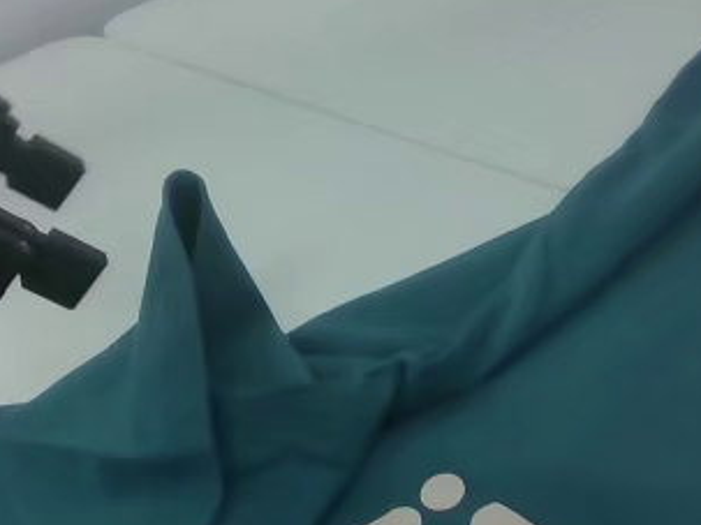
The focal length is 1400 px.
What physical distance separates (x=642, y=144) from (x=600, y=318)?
134mm

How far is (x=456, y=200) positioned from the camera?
59.8 cm

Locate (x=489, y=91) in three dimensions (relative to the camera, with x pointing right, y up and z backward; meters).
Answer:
(0.068, 0.084, -0.693)

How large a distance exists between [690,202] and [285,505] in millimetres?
218

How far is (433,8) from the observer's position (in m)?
0.814

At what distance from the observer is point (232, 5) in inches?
35.15

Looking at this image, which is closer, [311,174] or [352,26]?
[311,174]

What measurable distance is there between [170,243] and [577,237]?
0.186 m

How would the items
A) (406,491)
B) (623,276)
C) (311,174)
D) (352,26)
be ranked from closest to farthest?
(406,491) → (623,276) → (311,174) → (352,26)

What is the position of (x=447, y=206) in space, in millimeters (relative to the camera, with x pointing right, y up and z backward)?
(41, 23, -596)

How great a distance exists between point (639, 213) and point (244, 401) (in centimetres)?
18.7

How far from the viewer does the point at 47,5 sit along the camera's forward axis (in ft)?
3.005

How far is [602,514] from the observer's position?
40.1cm

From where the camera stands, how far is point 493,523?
0.407 metres

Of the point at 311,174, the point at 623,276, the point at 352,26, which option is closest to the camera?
the point at 623,276

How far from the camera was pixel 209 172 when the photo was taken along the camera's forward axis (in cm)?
68.0

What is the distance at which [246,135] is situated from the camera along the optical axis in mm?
708

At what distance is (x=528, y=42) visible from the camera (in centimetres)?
73.7

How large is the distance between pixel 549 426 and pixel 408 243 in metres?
0.150

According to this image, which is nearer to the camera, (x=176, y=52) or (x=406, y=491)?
(x=406, y=491)

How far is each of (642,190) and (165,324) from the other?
227 mm

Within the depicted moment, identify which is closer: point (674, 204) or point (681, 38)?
point (674, 204)

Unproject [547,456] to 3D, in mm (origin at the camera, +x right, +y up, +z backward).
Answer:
(61, -60, -429)
